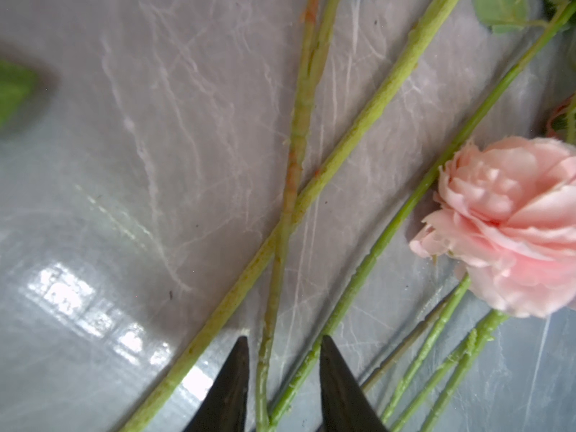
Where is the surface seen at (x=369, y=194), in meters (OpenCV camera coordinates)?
(0.039, -0.010, 0.116)

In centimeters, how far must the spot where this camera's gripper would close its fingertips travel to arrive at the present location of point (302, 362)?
2.9

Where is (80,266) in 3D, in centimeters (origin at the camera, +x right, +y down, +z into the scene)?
(-7.1, 1.6, 8.2)

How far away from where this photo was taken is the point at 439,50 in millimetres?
116

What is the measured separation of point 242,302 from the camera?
10.4 centimetres

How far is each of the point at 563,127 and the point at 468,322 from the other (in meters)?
0.117

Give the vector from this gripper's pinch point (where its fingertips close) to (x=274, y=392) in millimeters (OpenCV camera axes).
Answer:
(-5, 30, 22)

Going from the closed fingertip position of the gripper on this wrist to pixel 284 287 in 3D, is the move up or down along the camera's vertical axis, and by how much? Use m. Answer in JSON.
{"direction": "up", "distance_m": 0.019}

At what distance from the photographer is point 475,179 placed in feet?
0.308

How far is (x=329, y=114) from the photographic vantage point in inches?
4.03

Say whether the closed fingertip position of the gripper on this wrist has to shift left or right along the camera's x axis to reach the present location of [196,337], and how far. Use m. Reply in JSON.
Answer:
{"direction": "left", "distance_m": 0.035}

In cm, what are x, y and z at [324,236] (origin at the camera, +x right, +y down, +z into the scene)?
(1.7, 0.9, 11.2)

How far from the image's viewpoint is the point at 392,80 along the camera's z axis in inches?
4.07

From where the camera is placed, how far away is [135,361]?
93 mm

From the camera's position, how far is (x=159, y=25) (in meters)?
0.078

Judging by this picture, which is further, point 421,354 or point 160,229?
point 421,354

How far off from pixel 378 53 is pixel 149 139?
0.100m

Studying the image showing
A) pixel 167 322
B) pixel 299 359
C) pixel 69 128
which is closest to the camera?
pixel 69 128

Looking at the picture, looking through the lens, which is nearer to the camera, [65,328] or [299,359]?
[65,328]

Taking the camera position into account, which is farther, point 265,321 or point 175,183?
point 265,321

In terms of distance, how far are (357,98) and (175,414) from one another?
14.8 cm

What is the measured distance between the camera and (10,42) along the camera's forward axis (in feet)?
0.220

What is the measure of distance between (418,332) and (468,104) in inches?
4.58

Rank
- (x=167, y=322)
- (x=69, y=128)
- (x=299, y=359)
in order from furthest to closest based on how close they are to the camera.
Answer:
(x=299, y=359), (x=167, y=322), (x=69, y=128)

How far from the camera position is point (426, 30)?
0.338ft

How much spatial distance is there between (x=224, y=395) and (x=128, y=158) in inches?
2.95
